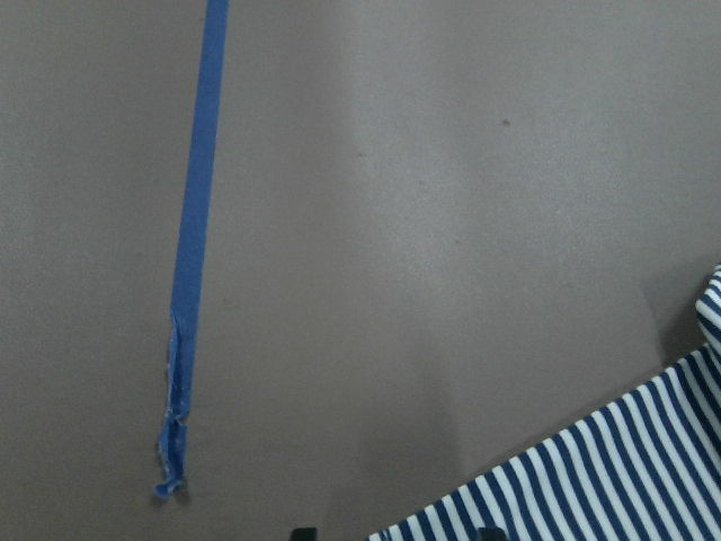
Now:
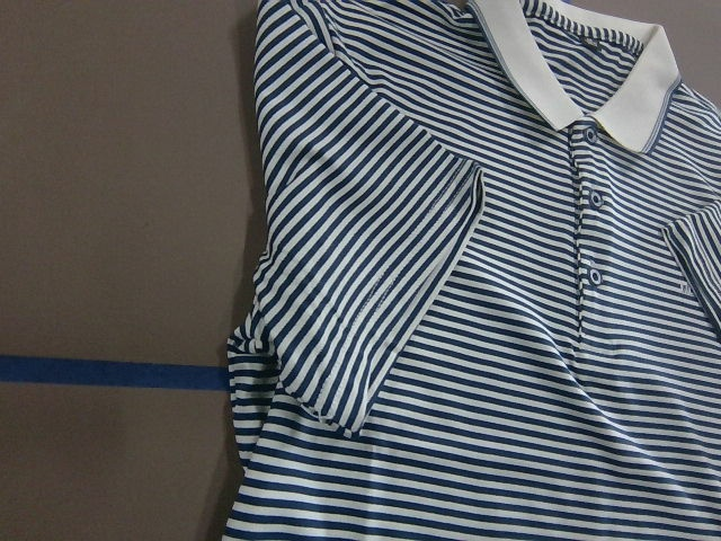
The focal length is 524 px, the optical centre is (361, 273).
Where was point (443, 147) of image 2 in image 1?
out of view
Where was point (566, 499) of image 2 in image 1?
out of view
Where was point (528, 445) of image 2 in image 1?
out of view
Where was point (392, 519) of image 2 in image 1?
out of view
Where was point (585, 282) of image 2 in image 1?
out of view
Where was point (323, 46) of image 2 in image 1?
out of view
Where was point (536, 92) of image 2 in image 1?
out of view
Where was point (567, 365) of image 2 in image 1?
out of view
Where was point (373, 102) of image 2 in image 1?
out of view
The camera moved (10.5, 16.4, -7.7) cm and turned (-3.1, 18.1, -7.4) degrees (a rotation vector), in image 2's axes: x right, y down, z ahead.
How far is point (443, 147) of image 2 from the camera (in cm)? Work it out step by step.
Match in image 1: out of view, so can't triangulate
Depth by eye ~ 30.3 cm
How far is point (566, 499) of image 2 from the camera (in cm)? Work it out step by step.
Match in image 1: out of view, so can't triangulate
Depth by eye ~ 27.2 cm
